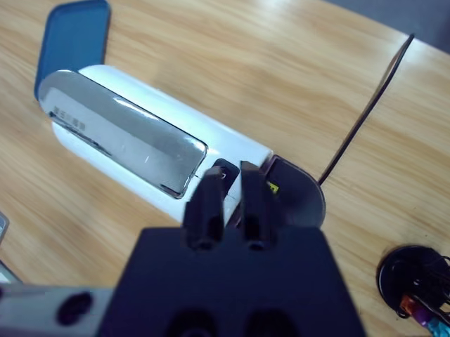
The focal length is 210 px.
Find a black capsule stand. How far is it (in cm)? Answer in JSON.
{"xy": [414, 281], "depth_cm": 31.1}
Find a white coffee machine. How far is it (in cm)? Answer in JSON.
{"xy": [140, 148], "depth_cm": 16.8}
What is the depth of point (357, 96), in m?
0.351
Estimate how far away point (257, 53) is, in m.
0.385
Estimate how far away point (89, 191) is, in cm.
42.7
